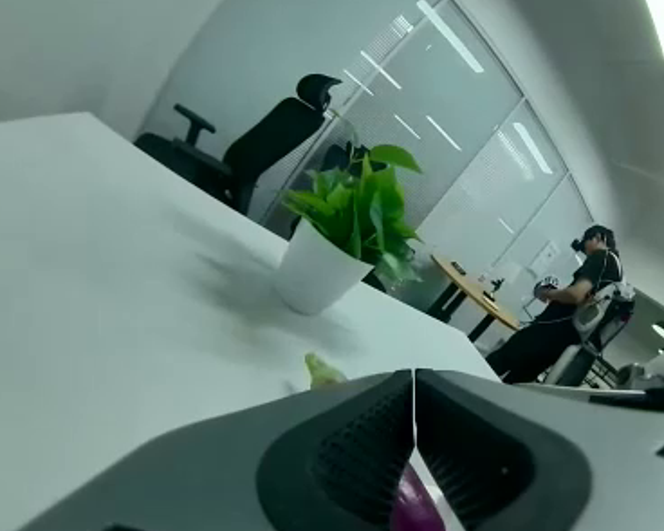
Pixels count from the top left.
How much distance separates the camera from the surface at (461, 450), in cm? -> Looks like 7.5cm.
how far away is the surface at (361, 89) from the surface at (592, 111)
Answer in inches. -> Around 98.8in.
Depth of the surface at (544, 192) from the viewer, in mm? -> Somewhere near 2192mm.
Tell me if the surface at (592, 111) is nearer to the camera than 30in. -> No.
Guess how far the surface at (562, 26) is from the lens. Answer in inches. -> Around 50.8in.
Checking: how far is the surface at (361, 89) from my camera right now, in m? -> That's 1.675m.
